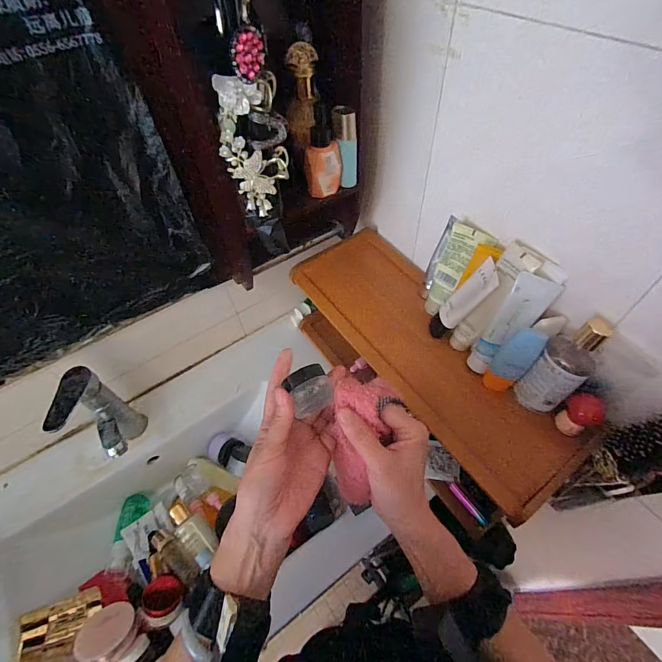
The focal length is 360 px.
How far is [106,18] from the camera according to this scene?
13.47 inches

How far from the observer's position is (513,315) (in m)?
0.453

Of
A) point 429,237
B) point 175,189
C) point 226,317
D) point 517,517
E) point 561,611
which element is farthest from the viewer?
point 561,611

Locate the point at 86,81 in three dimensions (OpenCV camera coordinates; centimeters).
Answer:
(-24.6, -25.1, 36.9)

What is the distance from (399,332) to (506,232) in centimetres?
20.2

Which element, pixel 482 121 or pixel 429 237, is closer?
pixel 482 121

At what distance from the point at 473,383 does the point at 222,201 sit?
42.8cm

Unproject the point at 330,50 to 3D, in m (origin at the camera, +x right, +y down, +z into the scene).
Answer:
(-0.001, -0.354, 0.459)

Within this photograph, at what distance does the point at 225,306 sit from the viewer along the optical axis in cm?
68.9

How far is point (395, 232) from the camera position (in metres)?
0.642

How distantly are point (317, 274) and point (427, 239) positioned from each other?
0.191 m

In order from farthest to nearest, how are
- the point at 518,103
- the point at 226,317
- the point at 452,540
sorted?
the point at 226,317 > the point at 518,103 > the point at 452,540

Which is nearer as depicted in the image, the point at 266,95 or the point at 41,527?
the point at 266,95

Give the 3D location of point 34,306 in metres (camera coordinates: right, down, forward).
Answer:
(-0.395, -0.033, 0.487)

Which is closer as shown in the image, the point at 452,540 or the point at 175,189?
the point at 452,540

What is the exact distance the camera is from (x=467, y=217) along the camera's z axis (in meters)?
0.495

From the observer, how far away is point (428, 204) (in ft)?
1.783

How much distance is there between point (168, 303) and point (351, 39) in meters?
0.458

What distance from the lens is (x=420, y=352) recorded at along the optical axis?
538mm

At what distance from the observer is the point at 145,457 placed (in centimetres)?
67.7

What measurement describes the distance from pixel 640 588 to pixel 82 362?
892mm

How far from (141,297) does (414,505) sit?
1.597 feet

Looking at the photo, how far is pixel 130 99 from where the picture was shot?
0.394 m
